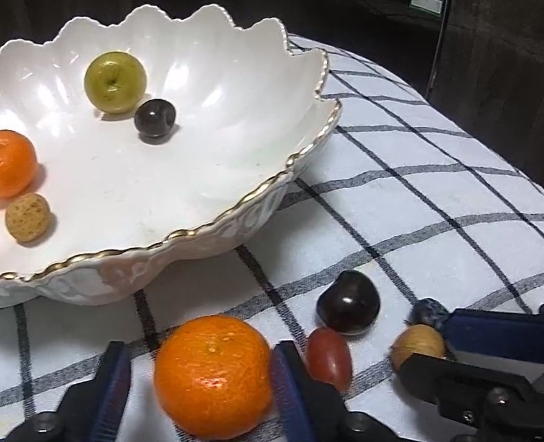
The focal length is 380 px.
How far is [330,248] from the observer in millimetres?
194

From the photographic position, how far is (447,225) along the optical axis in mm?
209

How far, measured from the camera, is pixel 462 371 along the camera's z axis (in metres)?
0.11

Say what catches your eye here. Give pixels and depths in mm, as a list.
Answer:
- white bowl (106, 180): 212 mm

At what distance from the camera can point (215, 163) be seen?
22.7cm

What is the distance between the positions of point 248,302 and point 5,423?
123mm

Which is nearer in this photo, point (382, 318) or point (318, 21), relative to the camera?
point (382, 318)

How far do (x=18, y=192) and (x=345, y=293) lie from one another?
7.56 inches

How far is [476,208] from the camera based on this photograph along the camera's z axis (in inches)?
8.66

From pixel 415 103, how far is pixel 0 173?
0.32 metres

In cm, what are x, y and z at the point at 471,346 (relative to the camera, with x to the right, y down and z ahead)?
(8.7, 5.0, 14.1)

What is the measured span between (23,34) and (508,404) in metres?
0.77

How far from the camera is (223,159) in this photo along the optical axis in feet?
0.75

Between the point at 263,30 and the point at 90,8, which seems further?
the point at 90,8

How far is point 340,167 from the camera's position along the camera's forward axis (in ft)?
0.79

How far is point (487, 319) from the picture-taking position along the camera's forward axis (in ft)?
0.43

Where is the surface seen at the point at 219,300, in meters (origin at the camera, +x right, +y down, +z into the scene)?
(-0.024, 0.036, 0.169)

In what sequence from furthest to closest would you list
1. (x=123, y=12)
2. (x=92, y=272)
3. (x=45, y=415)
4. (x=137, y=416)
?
1. (x=123, y=12)
2. (x=137, y=416)
3. (x=92, y=272)
4. (x=45, y=415)
